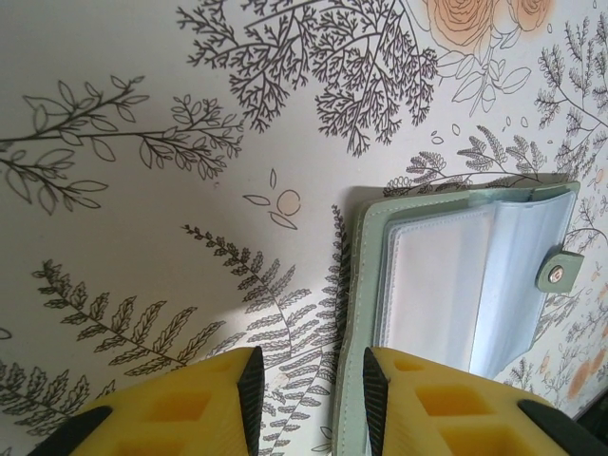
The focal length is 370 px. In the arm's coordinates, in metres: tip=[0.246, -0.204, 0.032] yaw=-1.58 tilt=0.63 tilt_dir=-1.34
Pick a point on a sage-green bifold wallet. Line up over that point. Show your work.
Sage-green bifold wallet: pixel (457, 270)
Spot straight below the gripper: (274, 328)
Gap right in the image ≈ 0.073 m
Gap up in the image ≈ 0.003 m
Image right, in the arm's axes = (cos(yaw), sin(yaw)) = (cos(-1.58), sin(-1.58)) = (-0.009, -1.000)
Image up, in the arm's axes = (-sin(yaw), cos(yaw)) = (1.000, -0.009)
Move = gap right × image right + gap up × image up = 0.073 × (-0.009, -1.000) + 0.003 × (1.000, -0.009) = (0.002, -0.073) m
Goal = tip + move = (0.246, -0.204) + (0.002, -0.073) = (0.248, -0.277) m
Length of the move = √(0.002² + (-0.073)²) = 0.073 m
Lined up to begin with (within 0.02 m)? 0.073 ≥ 0.02, so no
